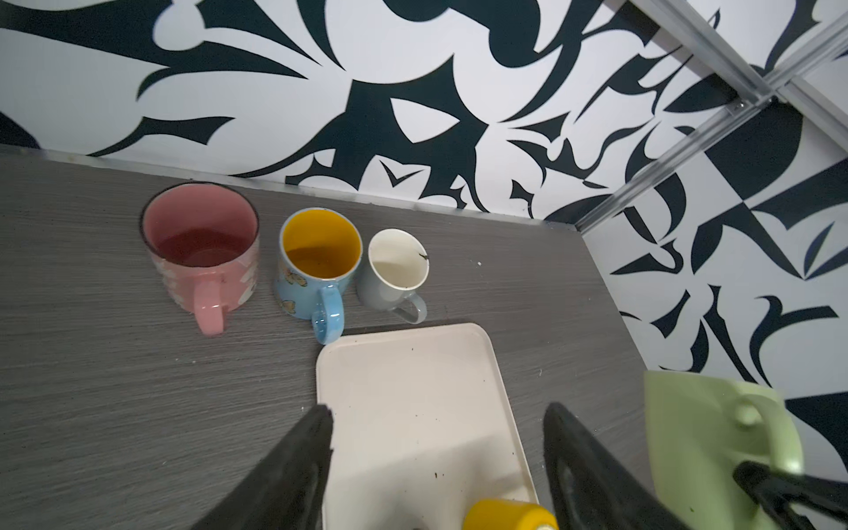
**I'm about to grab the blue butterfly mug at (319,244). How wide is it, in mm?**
Looks like 72 millimeters.

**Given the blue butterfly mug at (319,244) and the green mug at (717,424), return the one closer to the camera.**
It's the green mug.

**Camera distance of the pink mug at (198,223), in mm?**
I'd say 304 millimeters.

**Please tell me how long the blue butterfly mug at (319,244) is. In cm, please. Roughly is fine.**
Approximately 13 centimeters.

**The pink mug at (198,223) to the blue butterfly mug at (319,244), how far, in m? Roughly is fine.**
Looks like 0.12 meters.

